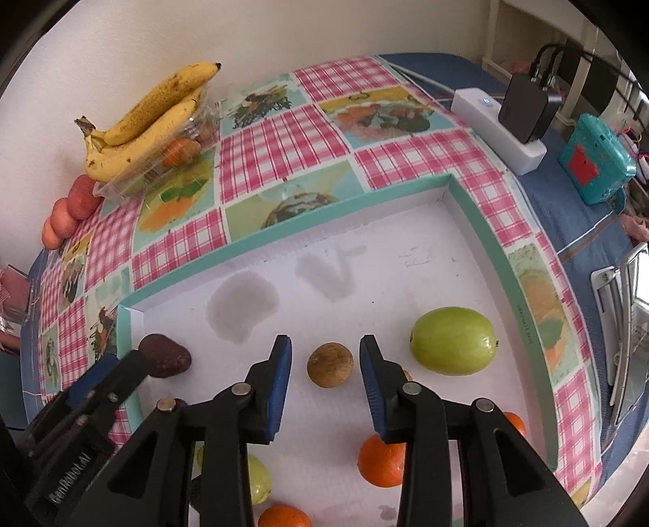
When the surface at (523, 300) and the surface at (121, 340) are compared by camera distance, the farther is the surface at (121, 340).
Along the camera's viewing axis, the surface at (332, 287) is 162 millimetres out.
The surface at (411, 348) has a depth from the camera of 125 millimetres.
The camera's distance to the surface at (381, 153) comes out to 185 millimetres.
